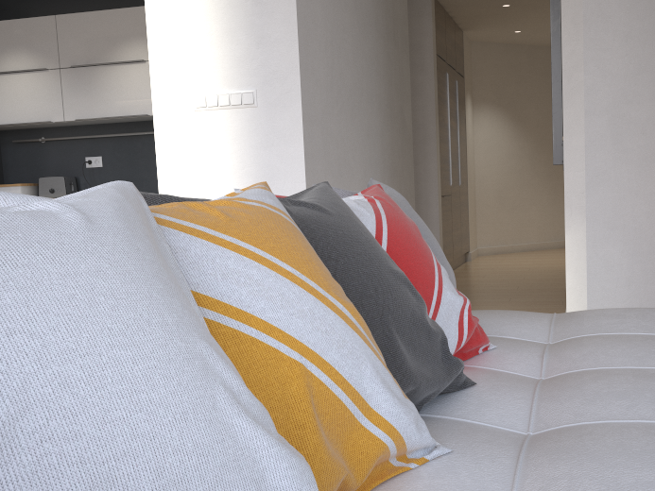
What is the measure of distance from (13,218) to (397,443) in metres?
0.57

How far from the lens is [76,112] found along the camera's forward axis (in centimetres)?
661

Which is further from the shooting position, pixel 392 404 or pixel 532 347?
pixel 532 347

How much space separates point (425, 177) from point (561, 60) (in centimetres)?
314

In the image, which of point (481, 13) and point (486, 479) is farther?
point (481, 13)

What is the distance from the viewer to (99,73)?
653 cm

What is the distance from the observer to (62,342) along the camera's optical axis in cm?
64

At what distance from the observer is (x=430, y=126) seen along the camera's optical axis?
733 cm

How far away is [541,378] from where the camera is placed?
1.77 m

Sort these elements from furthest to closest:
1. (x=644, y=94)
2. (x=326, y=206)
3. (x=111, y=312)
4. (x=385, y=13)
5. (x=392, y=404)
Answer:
1. (x=385, y=13)
2. (x=644, y=94)
3. (x=326, y=206)
4. (x=392, y=404)
5. (x=111, y=312)

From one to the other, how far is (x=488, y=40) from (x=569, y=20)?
574cm

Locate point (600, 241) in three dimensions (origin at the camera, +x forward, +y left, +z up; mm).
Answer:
(4186, -1388, 23)

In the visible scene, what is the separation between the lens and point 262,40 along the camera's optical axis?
393cm

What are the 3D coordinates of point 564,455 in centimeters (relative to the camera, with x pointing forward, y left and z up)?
(115, -34, -30)

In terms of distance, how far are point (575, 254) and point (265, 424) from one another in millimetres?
3687

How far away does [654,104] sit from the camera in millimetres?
4330

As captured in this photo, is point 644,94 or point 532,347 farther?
point 644,94

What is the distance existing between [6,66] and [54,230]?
21.6ft

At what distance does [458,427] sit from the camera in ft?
4.41

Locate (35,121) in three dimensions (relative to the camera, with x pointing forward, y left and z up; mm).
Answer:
(6725, 2251, 955)

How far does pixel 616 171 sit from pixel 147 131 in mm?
3909

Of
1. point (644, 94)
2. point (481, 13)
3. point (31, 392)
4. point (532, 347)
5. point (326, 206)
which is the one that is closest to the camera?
point (31, 392)

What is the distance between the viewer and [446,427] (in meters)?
1.34
